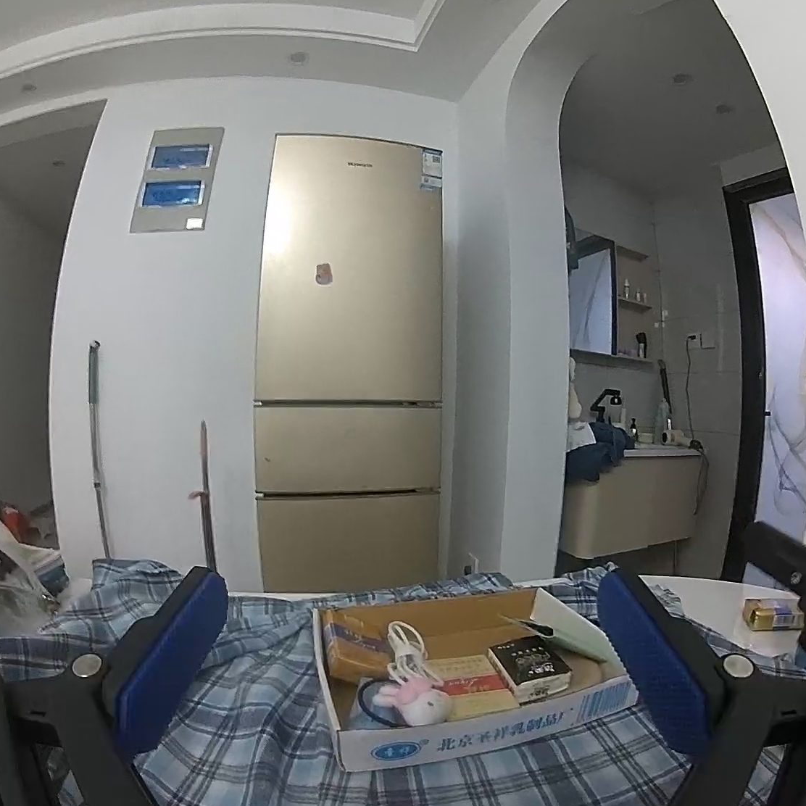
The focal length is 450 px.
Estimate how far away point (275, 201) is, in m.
1.076
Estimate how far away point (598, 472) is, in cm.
149.1
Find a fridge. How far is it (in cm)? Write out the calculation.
Position in the image: (347, 398)
Edges: (256, 363), (441, 363)
Size in the image = 441 - 256 = 185 px
Real size ~ 51.1 cm
Distance = focal length * real size / size in the image = 450 * 51.1 / 185 = 124.3 cm
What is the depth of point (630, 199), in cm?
203.1
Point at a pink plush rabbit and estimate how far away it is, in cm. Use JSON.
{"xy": [415, 699], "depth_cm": 25.3}
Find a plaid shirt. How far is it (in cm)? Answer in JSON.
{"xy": [246, 777], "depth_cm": 20.4}
